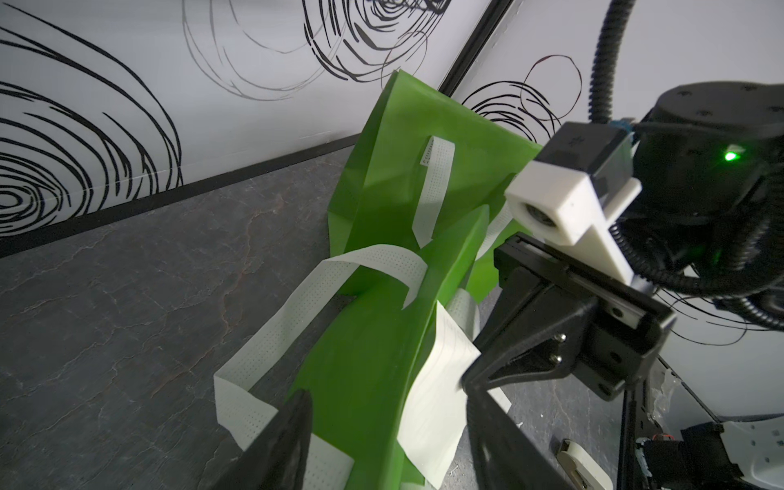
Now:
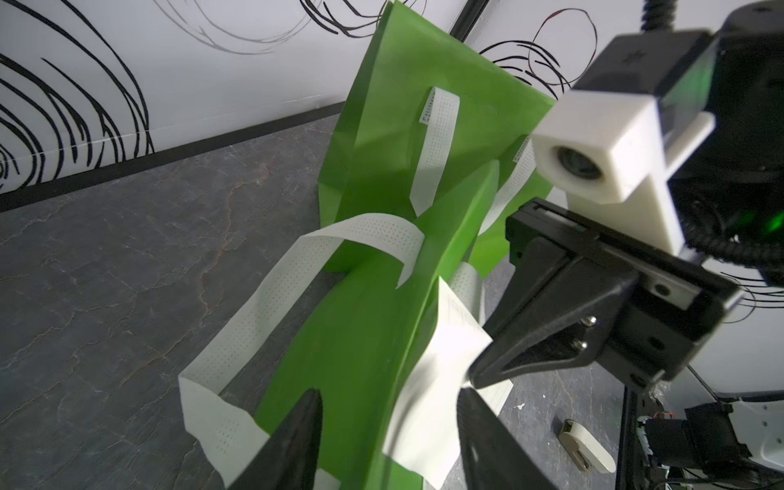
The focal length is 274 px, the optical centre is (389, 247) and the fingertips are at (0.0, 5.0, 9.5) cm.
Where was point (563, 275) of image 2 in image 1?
[538, 299]
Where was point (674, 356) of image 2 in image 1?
[630, 368]
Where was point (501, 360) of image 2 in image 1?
[487, 370]
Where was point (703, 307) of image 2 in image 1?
[648, 327]
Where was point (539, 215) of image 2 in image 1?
[520, 248]
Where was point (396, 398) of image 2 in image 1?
[405, 400]
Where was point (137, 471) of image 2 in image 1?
[165, 475]
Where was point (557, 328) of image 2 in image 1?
[534, 343]
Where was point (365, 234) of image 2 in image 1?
[378, 261]
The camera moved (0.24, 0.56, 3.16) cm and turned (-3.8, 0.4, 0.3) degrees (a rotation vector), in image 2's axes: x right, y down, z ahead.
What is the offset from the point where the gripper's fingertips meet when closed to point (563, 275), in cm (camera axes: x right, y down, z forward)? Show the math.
In image 1: (538, 299)
Lens distortion: small
Without the rotation = (538, 299) rotated by (3.8, -0.4, -0.3) degrees = (534, 279)
Disparity in x = 534 - 563 = -29 px
Pixels from centre = 534 - 389 = 145 px
Depth = (focal length * move right - pixels from centre * move ahead) / disparity = (274 * 0.24 - 145 * 3.16) / (-29) = (65.76 - 458.2) / (-29) = -392.44 / (-29) = 13.5 cm
Right of the camera = (x - centre x) * depth / focal length = (563 - 389) * 13.5 / 274 = 8.6 cm
Down from the camera = (y - centre y) * depth / focal length = (275 - 247) * 13.5 / 274 = 1.4 cm
Offset = (right, down, depth) - fingertips = (8.6, 1.4, 13.5) - (0.0, 5.0, 9.5) = (8.6, -3.6, 4.0) cm
Would the fingertips close on that exact spot? no
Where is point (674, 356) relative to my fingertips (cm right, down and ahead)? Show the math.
In image 1: (630, 368)
Lens distortion: small
Without the rotation = (630, 368) rotated by (3.8, -0.4, -0.3) degrees = (621, 345)
Disparity in x = 621 - 674 = -53 px
Pixels from centre = 621 - 389 = 232 px
Depth = (focal length * move right - pixels from centre * move ahead) / disparity = (274 * 0.24 - 232 * 3.16) / (-53) = (65.76 - 733.12) / (-53) = -667.36 / (-53) = 12.6 cm
Right of the camera ~ 13.1 cm
Down from the camera ~ 4.7 cm
Offset = (right, down, depth) - fingertips = (13.1, 4.7, 12.6) - (0.0, 5.0, 9.5) = (13.1, -0.3, 3.1) cm
Would the fingertips close on that exact spot? no
